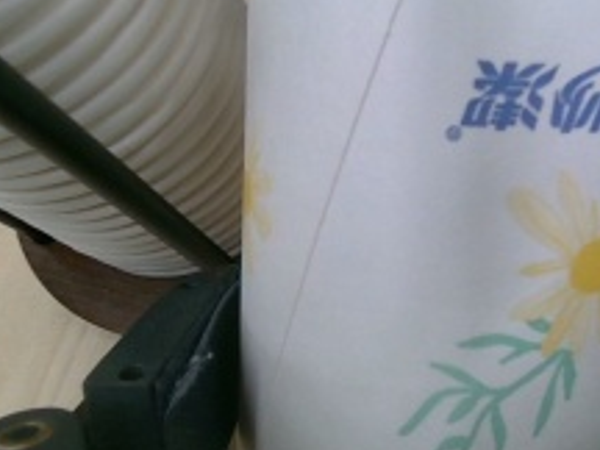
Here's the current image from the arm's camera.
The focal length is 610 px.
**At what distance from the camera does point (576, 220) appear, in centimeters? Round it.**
5

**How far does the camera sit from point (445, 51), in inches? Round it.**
2

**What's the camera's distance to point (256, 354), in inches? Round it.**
3

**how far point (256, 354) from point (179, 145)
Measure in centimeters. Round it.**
6

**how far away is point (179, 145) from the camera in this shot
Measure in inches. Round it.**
5

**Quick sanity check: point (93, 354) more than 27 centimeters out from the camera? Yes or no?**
no

